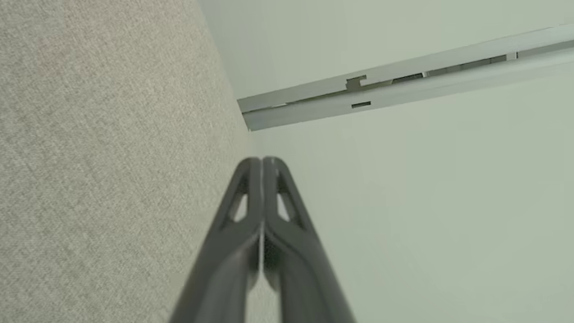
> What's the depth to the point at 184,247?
0.275 meters
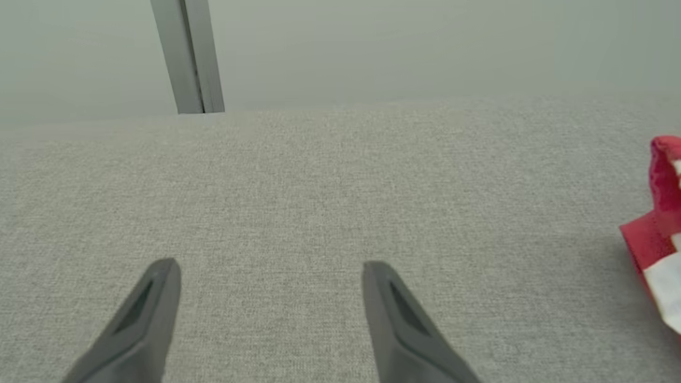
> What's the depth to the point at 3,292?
0.217 meters
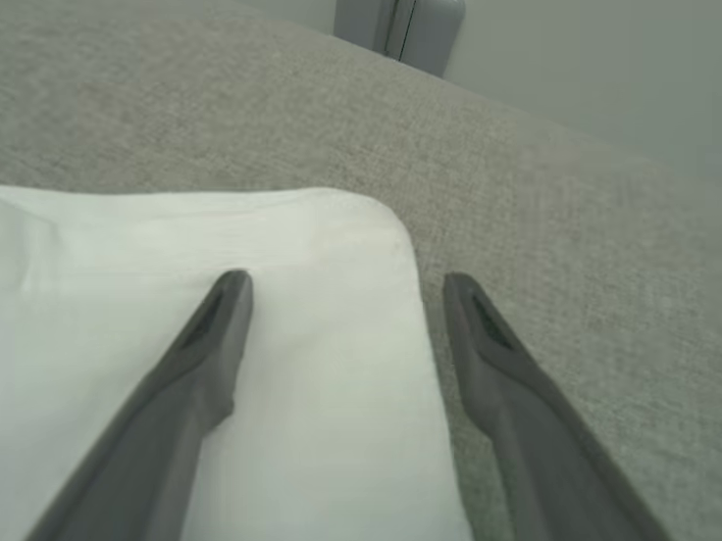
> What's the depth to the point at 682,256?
0.160 meters
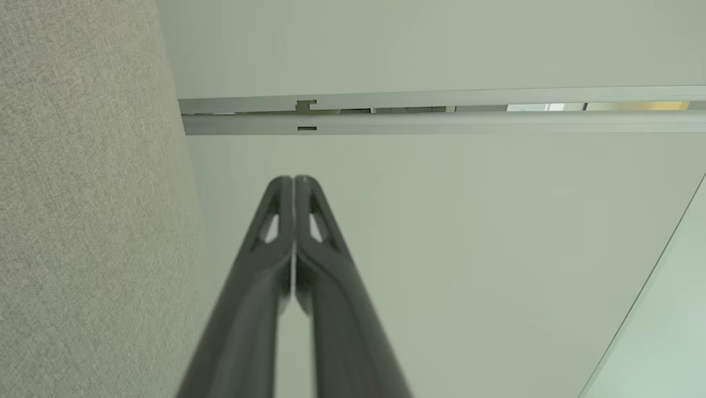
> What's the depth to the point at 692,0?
0.663 meters
